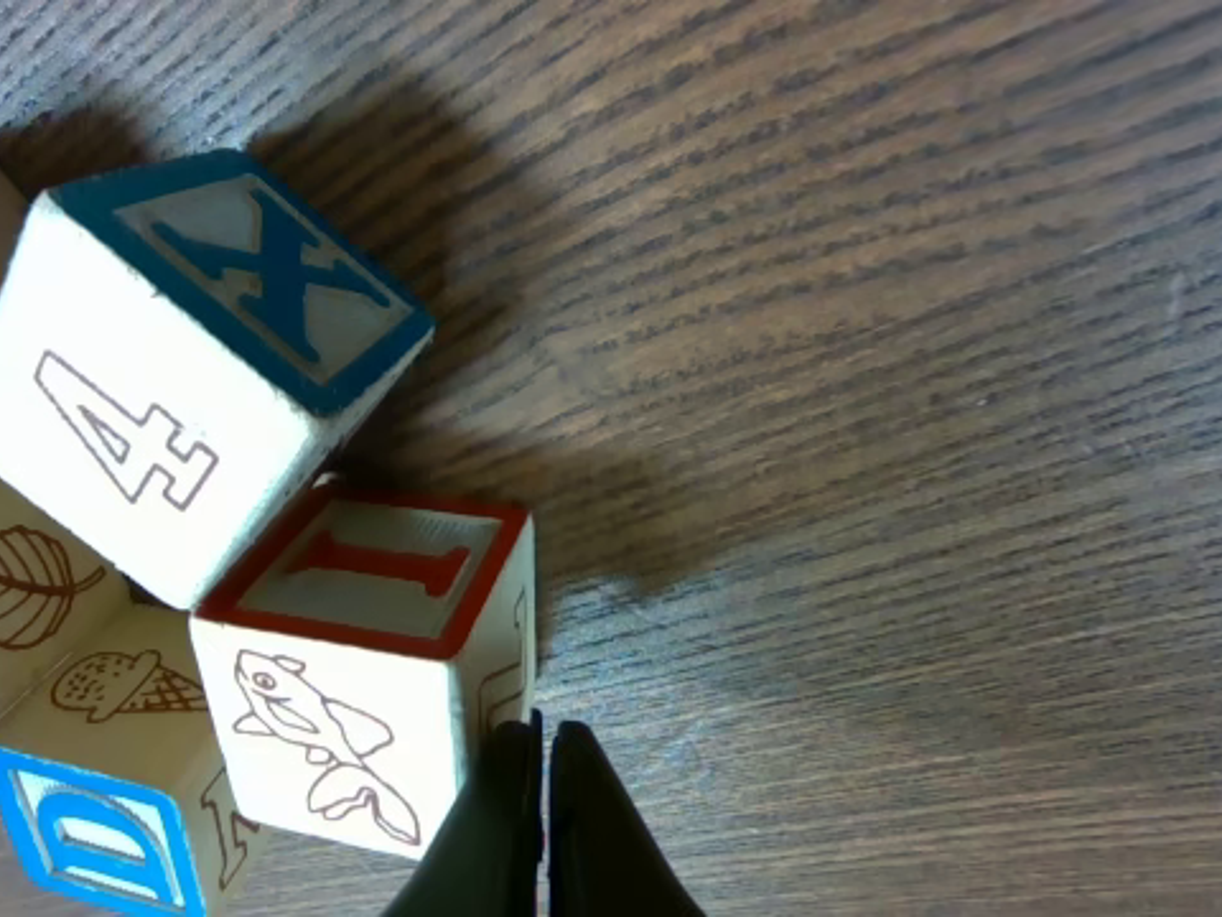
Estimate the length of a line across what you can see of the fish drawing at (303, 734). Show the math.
Physical size ≈ 2.3 cm
Opposite edges: (241, 690), (415, 815)
Size in the image = √((415 − 241)² + (815 − 690)²) = 214 px
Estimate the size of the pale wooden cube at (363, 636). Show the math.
Physical size ≈ 4.1 cm
Opposite edges: (343, 842), (378, 495)
Size in the image = √((378 − 343)² + (842 − 495)²) = 349 px
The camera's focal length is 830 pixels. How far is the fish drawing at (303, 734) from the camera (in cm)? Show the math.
Depth = focal length × physical size ÷ size in the image = 830 × 2.3 ÷ 214 = 8.9 cm
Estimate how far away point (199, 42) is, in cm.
8.7
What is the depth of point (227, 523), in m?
0.076
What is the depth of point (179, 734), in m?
0.107
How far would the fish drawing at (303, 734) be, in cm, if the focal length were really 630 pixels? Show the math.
Depth = focal length × physical size ÷ size in the image = 630 × 2.3 ÷ 214 = 6.8 cm
